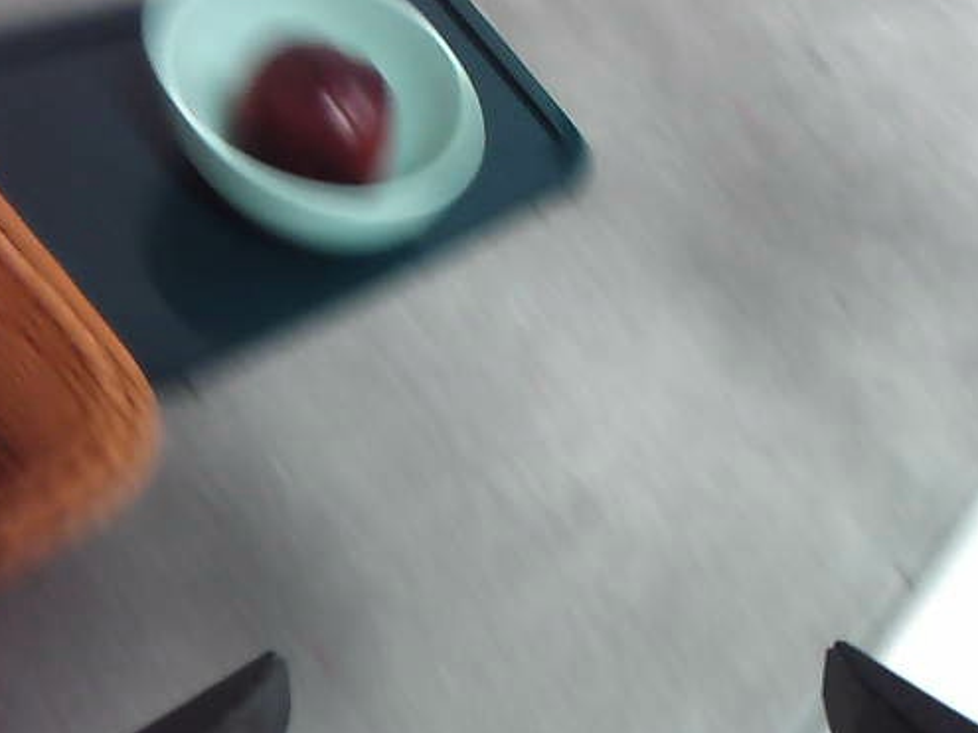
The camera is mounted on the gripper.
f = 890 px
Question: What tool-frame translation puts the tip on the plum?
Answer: 9.7 cm left, 7.3 cm up and 27.0 cm forward.

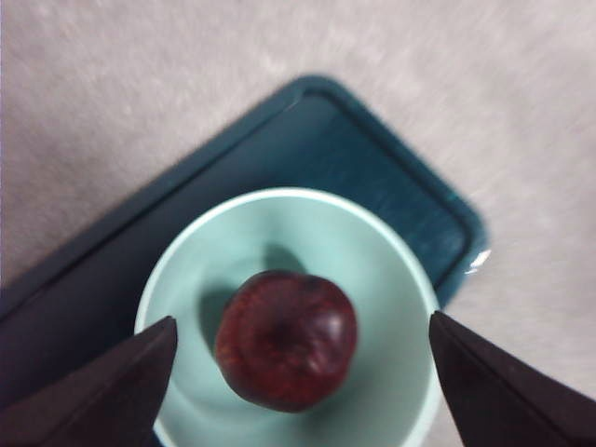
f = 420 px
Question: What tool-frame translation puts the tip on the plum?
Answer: 0.8 cm left, 3.5 cm down and 4.2 cm forward.

